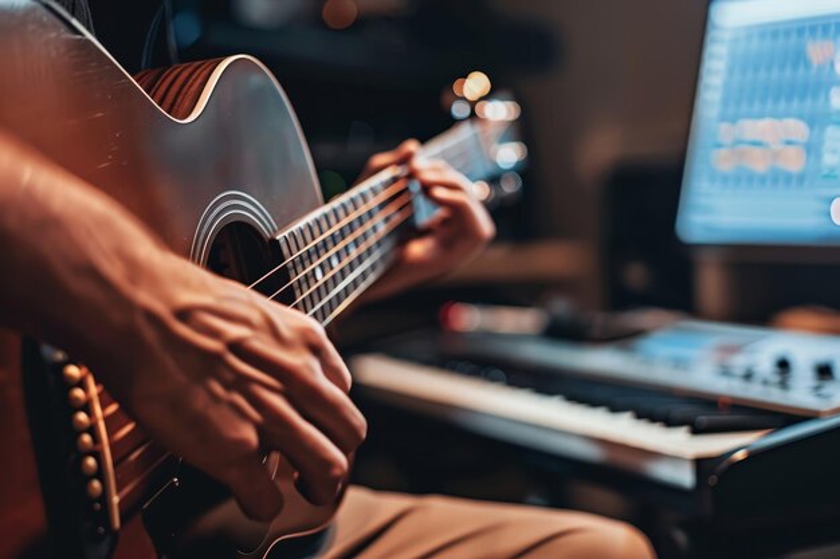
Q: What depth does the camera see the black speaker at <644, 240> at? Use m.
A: 2.397 m.
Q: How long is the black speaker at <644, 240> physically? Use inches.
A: 10.6 in.
